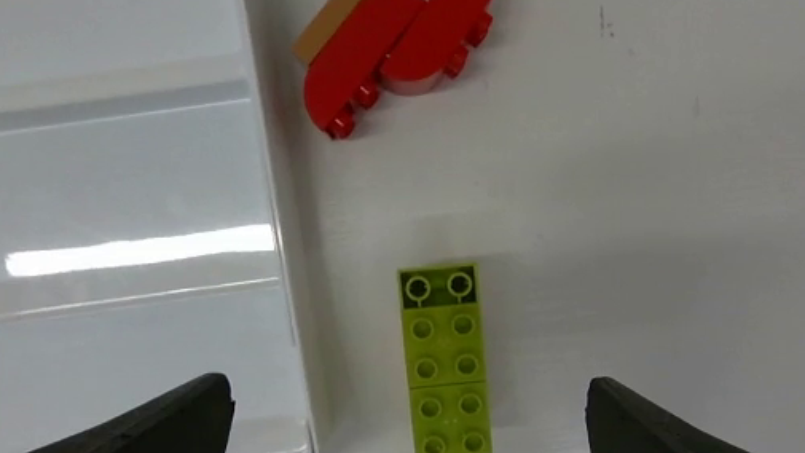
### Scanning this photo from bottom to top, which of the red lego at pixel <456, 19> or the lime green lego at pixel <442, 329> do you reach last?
the red lego

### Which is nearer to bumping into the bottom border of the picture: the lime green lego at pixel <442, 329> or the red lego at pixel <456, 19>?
the lime green lego

